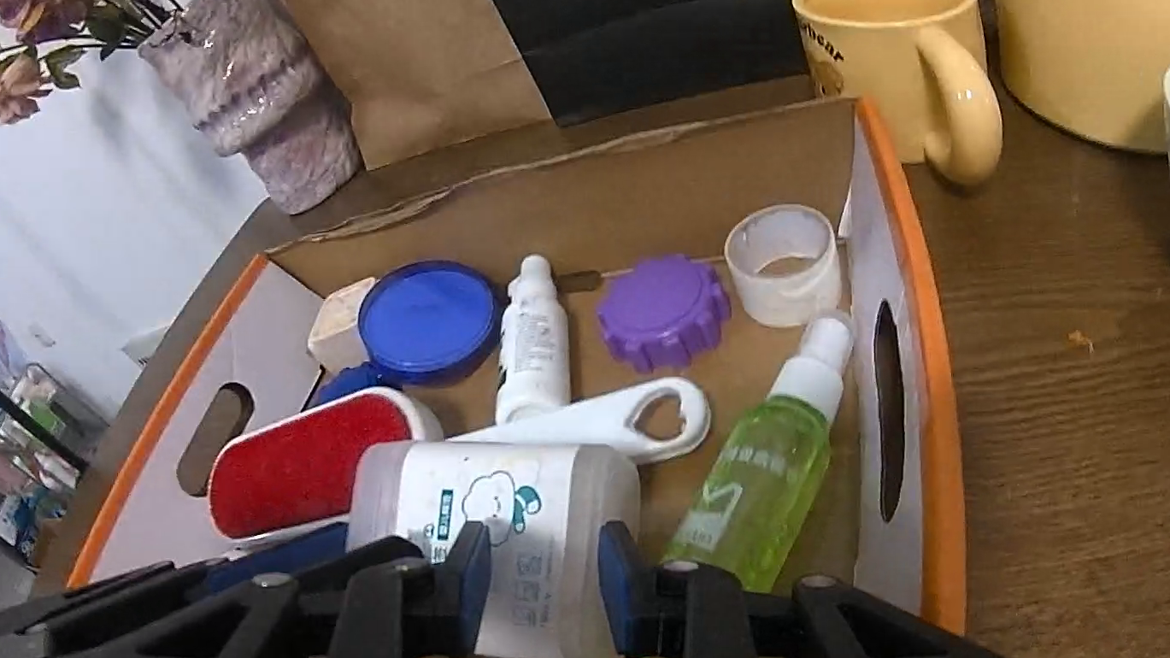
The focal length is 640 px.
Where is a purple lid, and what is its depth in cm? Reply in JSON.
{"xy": [661, 311], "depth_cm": 24.2}
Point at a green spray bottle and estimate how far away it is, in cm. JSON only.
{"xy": [764, 482], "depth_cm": 16.7}
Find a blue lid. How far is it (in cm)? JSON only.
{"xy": [428, 320], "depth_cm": 29.6}
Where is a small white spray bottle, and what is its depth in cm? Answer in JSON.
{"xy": [533, 341], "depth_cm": 25.1}
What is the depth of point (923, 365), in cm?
12.1
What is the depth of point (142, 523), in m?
0.263
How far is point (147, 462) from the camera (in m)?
0.273
